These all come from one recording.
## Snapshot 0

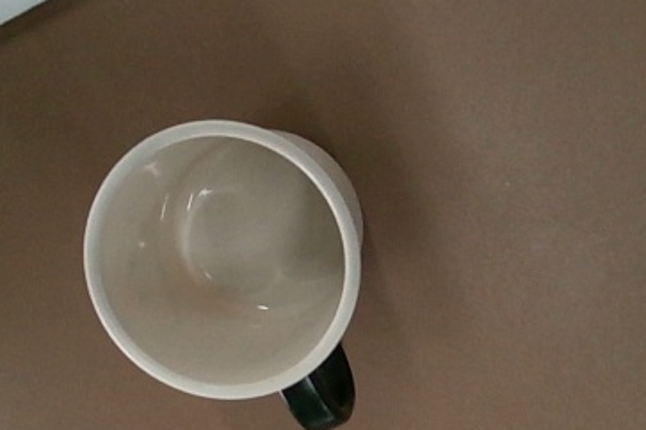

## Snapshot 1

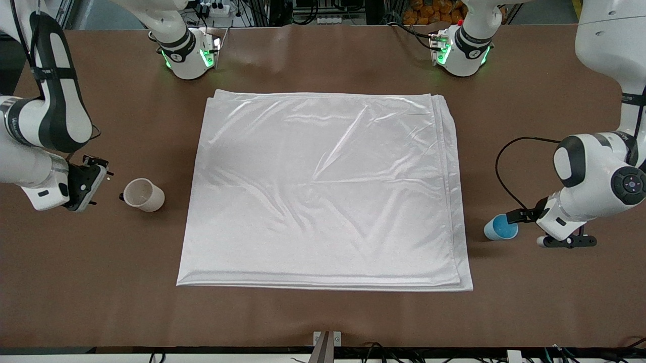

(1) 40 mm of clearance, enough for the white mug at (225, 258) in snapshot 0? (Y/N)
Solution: N
